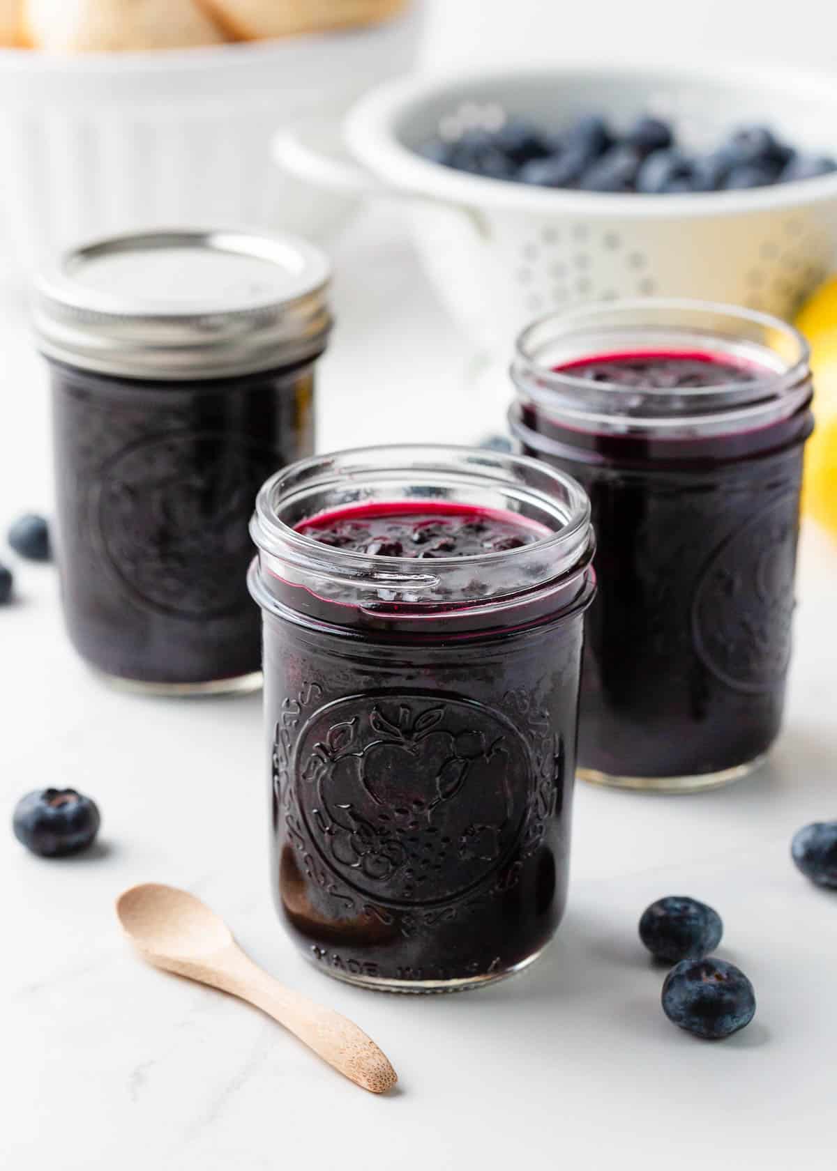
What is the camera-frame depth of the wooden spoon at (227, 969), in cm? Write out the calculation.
Edge pixels: (119, 897), (397, 1083)
True size across the view ≈ 7.0 cm
Apparent size = √((397 - 119)² + (1083 - 897)²) = 334 px
Focal length ≈ 3240 px
Depth = focal length × true size / apparent size = 3240 × 7.0 / 334 = 67.9 cm
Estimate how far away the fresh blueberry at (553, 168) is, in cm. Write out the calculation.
Edge pixels: (522, 183), (587, 157)
True size across the view ≈ 2.0 cm
Apparent size = √((587 - 522)² + (183 - 157)²) = 70 px
Depth = focal length × true size / apparent size = 3240 × 2.0 / 70 = 92.6 cm
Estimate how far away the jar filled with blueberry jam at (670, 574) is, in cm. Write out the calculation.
Edge pixels: (661, 302), (661, 788)
True size across the view ≈ 10.9 cm
Apparent size = 788 - 302 = 486 px
Depth = focal length × true size / apparent size = 3240 × 10.9 / 486 = 72.7 cm
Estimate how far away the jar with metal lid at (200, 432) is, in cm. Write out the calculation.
Edge pixels: (183, 231), (183, 693)
True size across the view ≈ 11.0 cm
Apparent size = 693 - 231 = 462 px
Depth = focal length × true size / apparent size = 3240 × 11.0 / 462 = 77.1 cm
